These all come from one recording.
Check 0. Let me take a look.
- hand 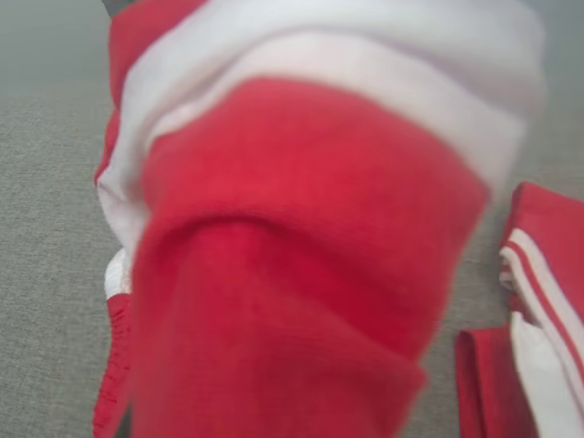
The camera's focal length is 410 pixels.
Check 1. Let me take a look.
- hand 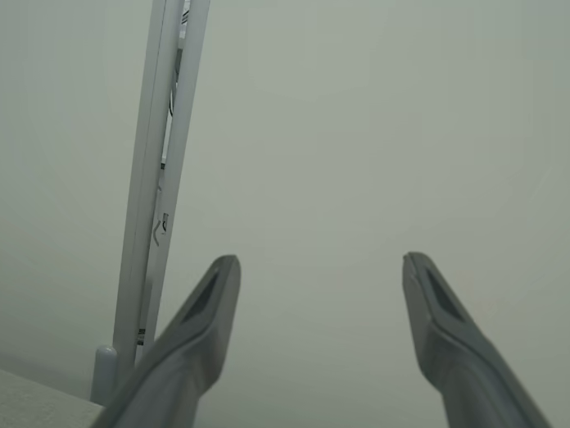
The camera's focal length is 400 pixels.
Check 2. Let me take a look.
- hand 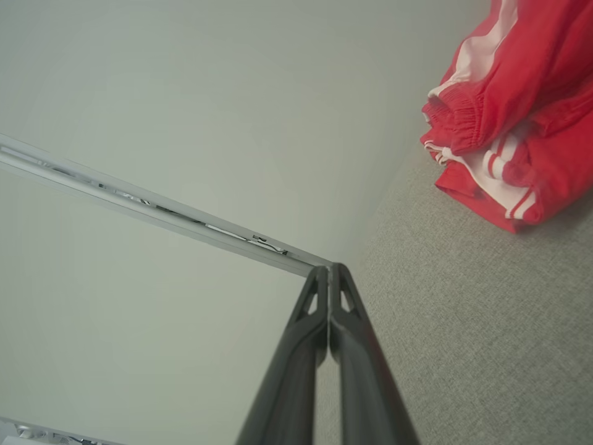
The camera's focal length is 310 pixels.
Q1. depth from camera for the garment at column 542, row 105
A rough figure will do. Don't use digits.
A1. twenty-three centimetres

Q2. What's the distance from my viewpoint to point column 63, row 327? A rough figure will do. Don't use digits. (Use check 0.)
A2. twenty centimetres

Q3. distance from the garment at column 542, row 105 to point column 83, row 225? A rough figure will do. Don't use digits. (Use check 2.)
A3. eighty-five centimetres

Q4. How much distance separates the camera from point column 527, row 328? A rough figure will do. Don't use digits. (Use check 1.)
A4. fifty-one centimetres

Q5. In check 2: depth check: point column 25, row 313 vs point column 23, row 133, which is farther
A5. point column 25, row 313

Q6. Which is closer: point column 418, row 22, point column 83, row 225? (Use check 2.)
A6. point column 418, row 22

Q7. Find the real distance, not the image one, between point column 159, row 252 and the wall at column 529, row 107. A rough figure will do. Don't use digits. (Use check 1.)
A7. fifty-six centimetres

